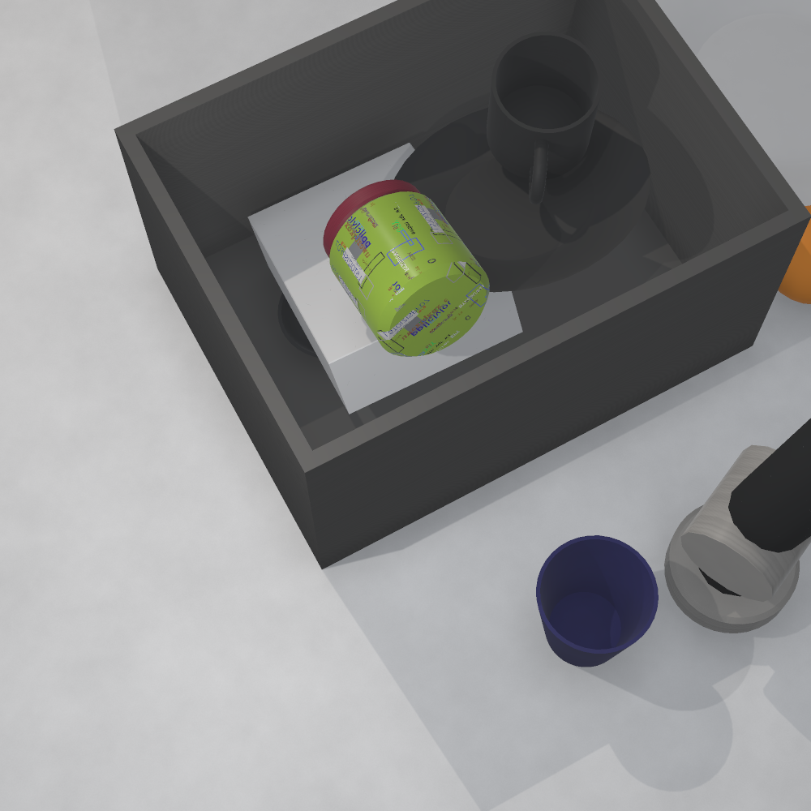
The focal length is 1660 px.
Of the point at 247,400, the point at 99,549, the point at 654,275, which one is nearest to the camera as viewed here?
the point at 247,400

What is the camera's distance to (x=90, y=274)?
1396 millimetres

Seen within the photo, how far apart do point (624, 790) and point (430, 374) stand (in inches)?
13.44

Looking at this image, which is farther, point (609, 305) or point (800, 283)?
point (800, 283)

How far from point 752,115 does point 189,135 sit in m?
0.514

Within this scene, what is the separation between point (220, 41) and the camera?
4.870ft

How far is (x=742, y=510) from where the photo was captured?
1123 mm

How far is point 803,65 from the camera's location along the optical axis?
146.7 cm

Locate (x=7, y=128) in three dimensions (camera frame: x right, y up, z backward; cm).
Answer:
(-34.8, 24.2, -145.1)

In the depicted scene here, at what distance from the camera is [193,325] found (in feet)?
4.386

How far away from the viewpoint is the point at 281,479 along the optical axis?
4.143ft

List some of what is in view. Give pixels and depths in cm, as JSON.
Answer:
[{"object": "jar", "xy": [405, 268], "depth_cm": 112.0}]

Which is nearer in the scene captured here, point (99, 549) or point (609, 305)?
point (609, 305)

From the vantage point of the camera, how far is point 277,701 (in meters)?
1.257

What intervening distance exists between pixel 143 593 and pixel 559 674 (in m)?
0.327

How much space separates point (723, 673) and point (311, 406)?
38.6cm

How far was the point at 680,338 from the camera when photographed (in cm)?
125.3

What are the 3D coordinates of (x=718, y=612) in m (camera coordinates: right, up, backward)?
(0.235, -0.156, -1.246)
